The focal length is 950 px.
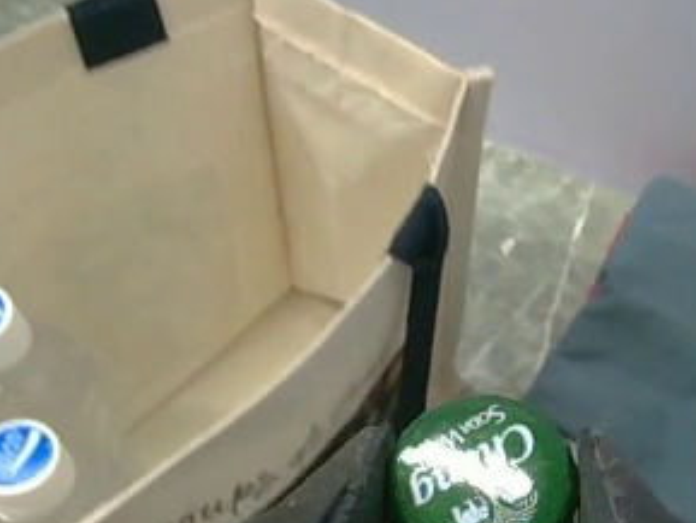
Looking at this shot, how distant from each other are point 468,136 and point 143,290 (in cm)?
21.9

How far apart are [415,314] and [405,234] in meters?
0.05

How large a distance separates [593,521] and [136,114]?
40.3 centimetres

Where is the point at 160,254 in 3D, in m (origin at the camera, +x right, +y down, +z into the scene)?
(-0.097, -0.003, 0.531)

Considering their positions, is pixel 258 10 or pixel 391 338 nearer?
pixel 391 338

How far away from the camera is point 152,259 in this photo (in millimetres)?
529

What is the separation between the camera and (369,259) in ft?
1.71

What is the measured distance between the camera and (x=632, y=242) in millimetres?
591

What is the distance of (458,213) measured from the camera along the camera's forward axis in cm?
43.5

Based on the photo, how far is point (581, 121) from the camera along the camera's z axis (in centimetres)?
68.9

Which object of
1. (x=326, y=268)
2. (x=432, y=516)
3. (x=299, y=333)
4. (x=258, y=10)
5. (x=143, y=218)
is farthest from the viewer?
(x=299, y=333)

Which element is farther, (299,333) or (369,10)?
(369,10)

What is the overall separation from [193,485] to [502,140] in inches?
18.68

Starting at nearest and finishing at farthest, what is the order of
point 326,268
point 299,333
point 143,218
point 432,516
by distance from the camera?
point 432,516 < point 143,218 < point 326,268 < point 299,333

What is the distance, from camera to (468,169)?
0.42 meters

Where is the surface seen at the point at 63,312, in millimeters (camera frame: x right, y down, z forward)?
(-140, 27, 507)

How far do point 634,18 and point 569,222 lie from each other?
0.15 metres

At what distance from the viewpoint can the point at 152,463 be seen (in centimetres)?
57.8

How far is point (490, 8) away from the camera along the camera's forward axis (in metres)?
0.67

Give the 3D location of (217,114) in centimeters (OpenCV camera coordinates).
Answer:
(-6.2, -7.2, 49.7)

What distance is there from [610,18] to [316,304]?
272 millimetres

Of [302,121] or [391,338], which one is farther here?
[302,121]

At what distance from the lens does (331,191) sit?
50.3 cm
